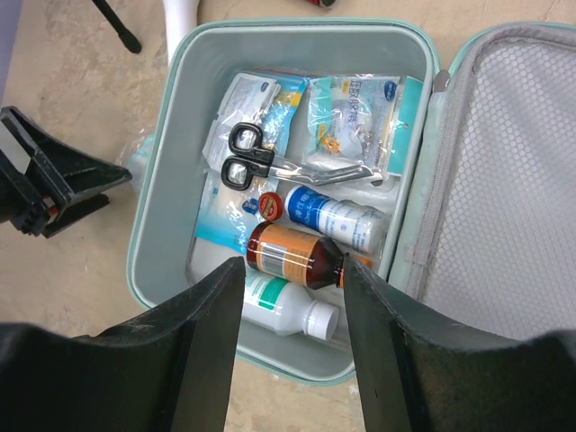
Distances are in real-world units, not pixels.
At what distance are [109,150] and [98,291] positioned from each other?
7.15 inches

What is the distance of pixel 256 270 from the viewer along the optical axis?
31.6cm

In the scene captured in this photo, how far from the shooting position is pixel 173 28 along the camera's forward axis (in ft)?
1.258

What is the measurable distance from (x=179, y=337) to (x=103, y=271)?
43.7 centimetres

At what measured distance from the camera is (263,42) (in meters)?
0.297

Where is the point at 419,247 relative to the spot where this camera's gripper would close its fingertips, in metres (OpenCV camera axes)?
(0.075, -0.003, 0.060)

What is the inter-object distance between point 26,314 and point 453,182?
0.584 m

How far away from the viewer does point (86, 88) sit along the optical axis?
1.613 feet

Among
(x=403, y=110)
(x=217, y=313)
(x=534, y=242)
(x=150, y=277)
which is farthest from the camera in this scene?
(x=150, y=277)

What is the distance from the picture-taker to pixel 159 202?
1.062ft

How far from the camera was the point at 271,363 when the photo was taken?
9.68 inches

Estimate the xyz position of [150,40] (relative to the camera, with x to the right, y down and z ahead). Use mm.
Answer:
(-184, -230, 446)

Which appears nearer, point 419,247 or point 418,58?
point 419,247

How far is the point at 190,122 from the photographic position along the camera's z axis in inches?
13.17

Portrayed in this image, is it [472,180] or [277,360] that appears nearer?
[472,180]

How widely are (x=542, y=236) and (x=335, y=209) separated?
139mm

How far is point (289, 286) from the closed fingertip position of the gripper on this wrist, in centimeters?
14.9

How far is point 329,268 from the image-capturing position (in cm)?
27.6

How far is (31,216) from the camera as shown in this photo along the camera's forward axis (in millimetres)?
338

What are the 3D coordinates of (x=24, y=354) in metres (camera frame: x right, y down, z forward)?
(-0.026, 0.013, 0.034)

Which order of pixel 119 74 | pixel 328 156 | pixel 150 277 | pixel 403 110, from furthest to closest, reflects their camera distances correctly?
pixel 119 74, pixel 150 277, pixel 328 156, pixel 403 110

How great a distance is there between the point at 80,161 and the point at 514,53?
0.383 m

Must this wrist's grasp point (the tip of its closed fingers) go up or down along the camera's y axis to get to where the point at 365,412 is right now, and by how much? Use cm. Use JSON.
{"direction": "down", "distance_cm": 3.8}

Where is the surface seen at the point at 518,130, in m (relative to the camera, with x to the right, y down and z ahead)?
(0.131, -0.053, 0.206)

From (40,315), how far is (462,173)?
557mm

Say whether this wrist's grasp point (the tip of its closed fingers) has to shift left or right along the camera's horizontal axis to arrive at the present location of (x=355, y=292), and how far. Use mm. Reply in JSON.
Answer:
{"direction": "right", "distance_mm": 21}

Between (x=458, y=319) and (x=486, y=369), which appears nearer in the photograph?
(x=486, y=369)
